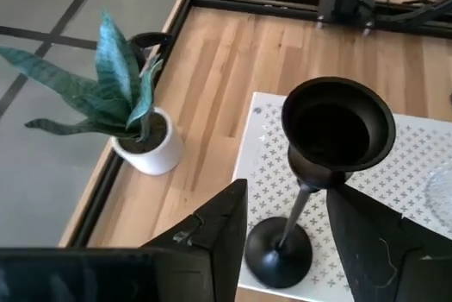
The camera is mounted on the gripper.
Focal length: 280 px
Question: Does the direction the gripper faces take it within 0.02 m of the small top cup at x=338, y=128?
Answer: no

